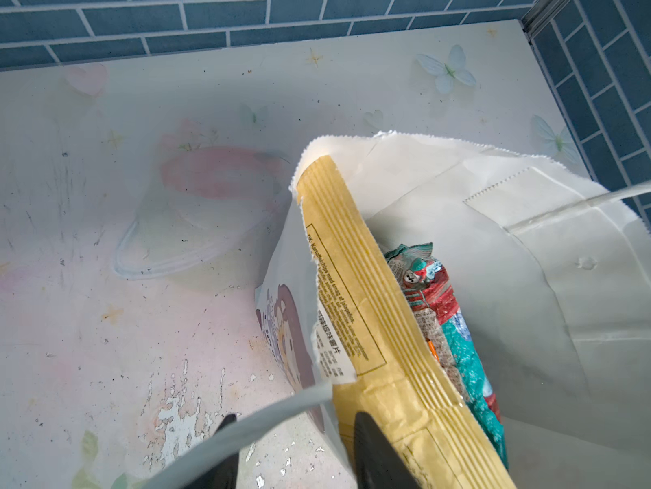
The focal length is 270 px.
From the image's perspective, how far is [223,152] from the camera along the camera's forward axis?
1.288 feet

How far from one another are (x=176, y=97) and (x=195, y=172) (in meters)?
0.115

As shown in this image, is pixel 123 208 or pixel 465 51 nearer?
pixel 123 208

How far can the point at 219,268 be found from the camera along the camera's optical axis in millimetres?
349

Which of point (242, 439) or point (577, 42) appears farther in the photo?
point (577, 42)

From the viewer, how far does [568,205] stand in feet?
0.498

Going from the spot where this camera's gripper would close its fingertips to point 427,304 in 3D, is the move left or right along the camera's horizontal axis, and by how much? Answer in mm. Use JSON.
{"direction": "right", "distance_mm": 64}

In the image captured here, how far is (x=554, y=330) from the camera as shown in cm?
18.2

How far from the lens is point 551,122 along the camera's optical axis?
59.5cm

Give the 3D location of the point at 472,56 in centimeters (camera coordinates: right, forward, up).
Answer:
(27.0, 58.3, 32.6)

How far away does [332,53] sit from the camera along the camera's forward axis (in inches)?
19.42

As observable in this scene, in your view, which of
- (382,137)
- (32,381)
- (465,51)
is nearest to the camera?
(382,137)

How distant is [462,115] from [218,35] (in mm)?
431

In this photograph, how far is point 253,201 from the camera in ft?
1.266

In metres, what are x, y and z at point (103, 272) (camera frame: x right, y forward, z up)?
(-0.275, 0.309, -0.033)

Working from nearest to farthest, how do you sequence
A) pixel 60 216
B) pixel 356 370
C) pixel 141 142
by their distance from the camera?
pixel 356 370, pixel 60 216, pixel 141 142

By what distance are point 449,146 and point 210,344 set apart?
1.034ft

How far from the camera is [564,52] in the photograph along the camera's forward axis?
25.60 inches

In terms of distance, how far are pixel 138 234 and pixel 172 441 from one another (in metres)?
0.239

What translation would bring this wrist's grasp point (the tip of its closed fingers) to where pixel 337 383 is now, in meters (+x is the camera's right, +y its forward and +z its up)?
(0.015, 0.007, 0.012)

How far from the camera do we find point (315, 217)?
0.114m

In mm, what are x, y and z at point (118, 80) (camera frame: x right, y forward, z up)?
(-297, 378, 217)

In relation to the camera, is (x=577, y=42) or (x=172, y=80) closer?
(x=172, y=80)

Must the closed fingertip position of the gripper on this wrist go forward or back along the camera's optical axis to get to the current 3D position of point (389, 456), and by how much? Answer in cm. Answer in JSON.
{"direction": "back", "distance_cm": 1.9}

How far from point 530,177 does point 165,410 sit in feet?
1.256

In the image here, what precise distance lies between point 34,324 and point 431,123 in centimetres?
63.1

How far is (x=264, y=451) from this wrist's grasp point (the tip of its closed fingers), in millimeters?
288
